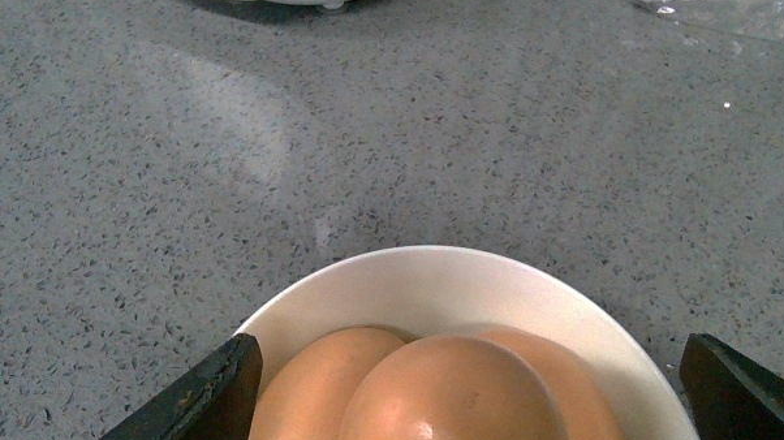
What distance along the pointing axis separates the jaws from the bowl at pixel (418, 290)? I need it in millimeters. I'd say 39 millimeters.
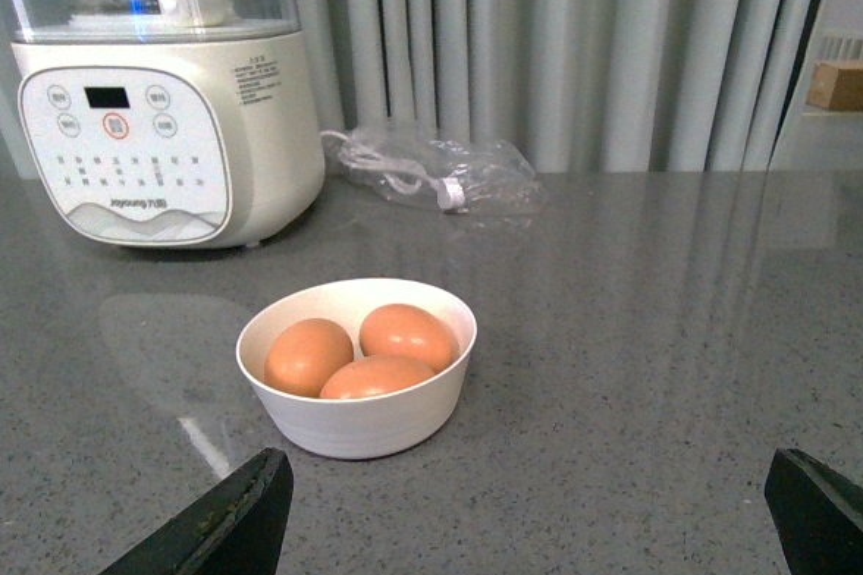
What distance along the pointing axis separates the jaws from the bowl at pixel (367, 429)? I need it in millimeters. I'd say 123 millimeters.
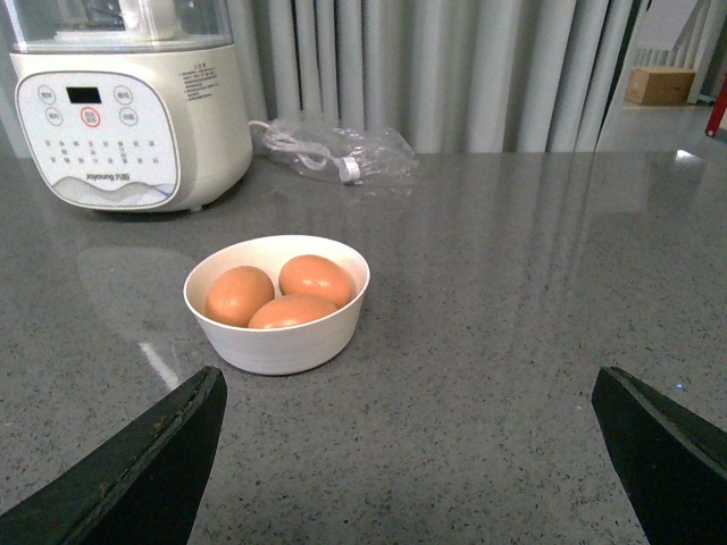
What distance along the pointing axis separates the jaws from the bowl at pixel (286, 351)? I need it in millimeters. I'd say 123 millimeters.
